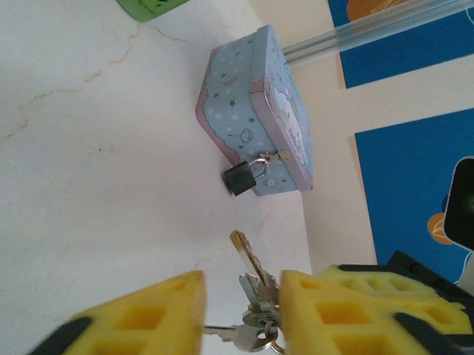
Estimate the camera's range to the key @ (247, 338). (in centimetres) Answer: Approximately 10.1 cm.
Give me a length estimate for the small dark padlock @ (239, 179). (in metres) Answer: I make the small dark padlock @ (239, 179) about 0.053 m.
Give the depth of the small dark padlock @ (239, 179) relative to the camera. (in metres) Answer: 0.319 m.
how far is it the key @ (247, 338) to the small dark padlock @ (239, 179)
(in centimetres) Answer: The distance is about 22.4 cm.
